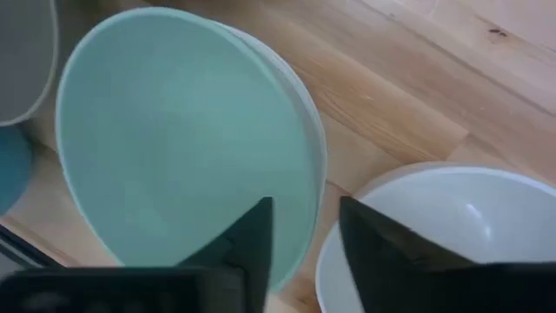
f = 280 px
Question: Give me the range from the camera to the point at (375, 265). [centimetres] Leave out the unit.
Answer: 7.5

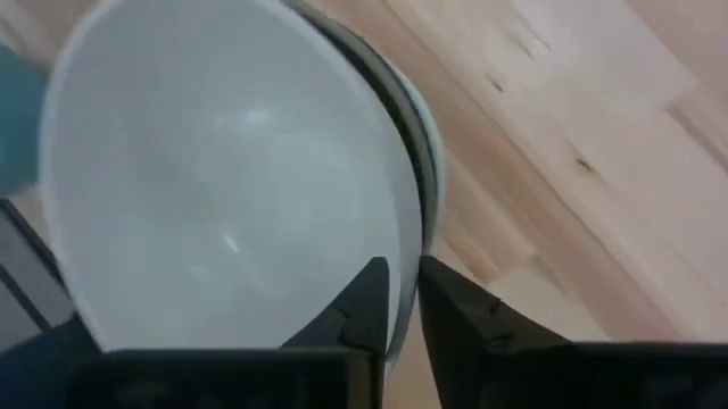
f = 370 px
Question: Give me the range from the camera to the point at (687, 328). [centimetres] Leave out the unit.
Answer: 23.4

